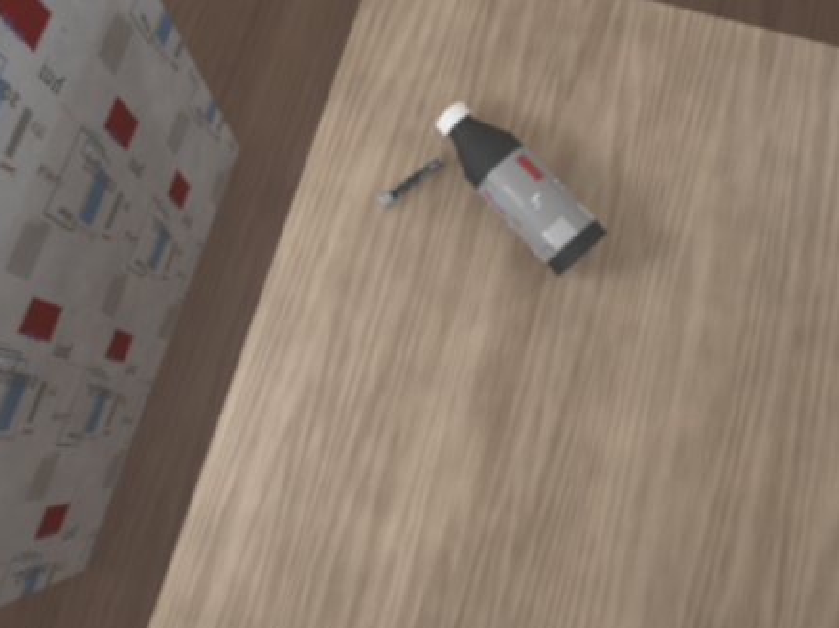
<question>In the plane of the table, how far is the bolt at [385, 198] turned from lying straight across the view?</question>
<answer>About 37 deg</answer>
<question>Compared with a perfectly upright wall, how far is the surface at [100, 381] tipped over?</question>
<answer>About 0 deg</answer>
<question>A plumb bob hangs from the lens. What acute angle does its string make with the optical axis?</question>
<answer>About 9 deg</answer>
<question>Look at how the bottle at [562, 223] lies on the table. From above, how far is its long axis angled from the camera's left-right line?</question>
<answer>About 49 deg</answer>
